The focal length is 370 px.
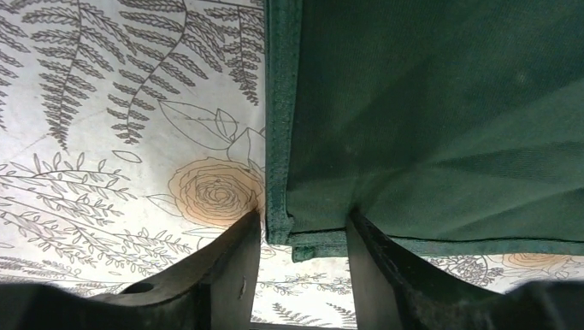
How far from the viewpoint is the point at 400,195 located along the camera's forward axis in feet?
0.45

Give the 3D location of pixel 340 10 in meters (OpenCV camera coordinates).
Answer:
(0.012, -0.037, 0.090)

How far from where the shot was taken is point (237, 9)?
0.303 ft

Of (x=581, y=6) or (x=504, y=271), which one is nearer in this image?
(x=581, y=6)

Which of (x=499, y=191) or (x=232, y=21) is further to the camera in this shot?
(x=499, y=191)

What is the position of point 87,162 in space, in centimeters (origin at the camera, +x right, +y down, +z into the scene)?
(-7.0, -0.1, 13.0)

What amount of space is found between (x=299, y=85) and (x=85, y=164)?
8.1cm

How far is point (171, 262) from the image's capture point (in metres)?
0.17

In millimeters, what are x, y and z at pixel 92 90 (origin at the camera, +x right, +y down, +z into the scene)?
(-58, -22, 109)

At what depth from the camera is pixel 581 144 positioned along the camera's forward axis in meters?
0.12

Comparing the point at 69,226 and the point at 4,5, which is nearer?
the point at 4,5

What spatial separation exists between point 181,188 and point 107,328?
0.323 feet

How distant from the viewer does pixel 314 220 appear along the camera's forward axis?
14.4 cm

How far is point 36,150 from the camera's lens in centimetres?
12.6

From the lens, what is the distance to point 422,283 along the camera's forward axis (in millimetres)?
76

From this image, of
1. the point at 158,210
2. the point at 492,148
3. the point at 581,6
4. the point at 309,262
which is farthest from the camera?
the point at 309,262

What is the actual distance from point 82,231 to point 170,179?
55 mm

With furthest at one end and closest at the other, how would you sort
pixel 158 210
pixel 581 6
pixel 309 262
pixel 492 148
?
1. pixel 309 262
2. pixel 158 210
3. pixel 492 148
4. pixel 581 6

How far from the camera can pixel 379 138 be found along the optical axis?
4.62 inches

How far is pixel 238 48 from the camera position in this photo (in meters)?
0.10

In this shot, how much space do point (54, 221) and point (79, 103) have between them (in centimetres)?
6.8

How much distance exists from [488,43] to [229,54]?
0.224 ft

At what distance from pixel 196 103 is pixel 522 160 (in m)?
0.11
